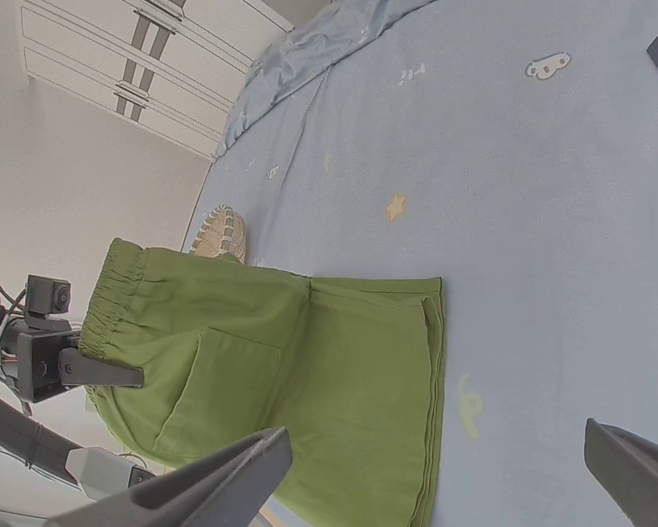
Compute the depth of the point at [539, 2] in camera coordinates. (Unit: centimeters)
~28.5 cm
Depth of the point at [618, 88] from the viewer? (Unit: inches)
~7.3 in
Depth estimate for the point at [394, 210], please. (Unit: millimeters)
~368 mm
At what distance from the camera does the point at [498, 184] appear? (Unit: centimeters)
~26.5 cm
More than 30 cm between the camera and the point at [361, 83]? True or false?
True
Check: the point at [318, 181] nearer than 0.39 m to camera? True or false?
False
